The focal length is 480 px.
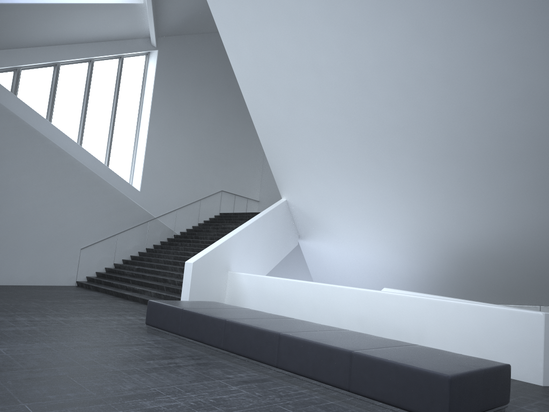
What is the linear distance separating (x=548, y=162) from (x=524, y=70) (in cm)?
184

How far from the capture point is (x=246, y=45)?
12150mm

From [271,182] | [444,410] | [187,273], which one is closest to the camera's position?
[444,410]

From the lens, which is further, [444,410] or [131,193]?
[131,193]

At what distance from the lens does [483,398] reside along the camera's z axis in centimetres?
494

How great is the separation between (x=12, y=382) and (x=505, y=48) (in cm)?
801

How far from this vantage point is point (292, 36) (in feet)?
35.1

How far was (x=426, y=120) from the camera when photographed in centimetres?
965

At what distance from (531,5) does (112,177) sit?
14.7m

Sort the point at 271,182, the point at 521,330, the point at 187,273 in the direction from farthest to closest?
the point at 271,182
the point at 187,273
the point at 521,330

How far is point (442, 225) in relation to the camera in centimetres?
1168

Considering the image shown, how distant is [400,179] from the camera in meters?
11.6

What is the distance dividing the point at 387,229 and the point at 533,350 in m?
6.49

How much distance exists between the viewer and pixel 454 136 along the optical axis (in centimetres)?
942

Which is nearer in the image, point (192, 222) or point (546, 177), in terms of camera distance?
point (546, 177)

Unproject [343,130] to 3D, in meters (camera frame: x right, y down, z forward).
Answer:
(1.72, -1.87, 11.78)

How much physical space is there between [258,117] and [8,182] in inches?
306

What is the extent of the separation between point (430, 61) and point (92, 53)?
1264 cm

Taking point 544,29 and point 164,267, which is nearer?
point 544,29

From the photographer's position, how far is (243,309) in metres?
8.58

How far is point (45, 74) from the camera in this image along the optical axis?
1591cm

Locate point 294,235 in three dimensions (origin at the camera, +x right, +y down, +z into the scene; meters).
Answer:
(0.73, 1.10, 17.84)

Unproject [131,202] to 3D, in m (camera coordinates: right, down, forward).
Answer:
(-5.55, -0.13, 18.38)
